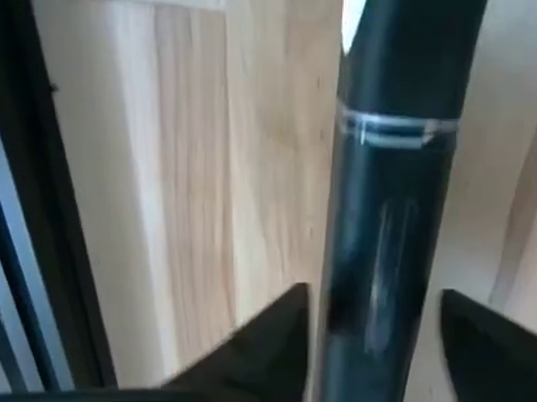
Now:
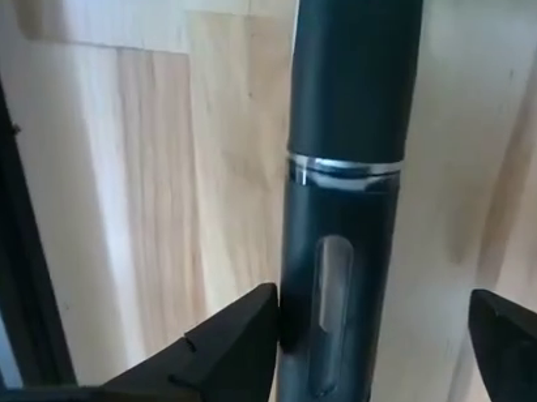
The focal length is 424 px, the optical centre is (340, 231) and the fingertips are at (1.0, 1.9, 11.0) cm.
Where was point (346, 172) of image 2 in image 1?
[405, 130]
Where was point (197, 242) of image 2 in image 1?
[229, 201]
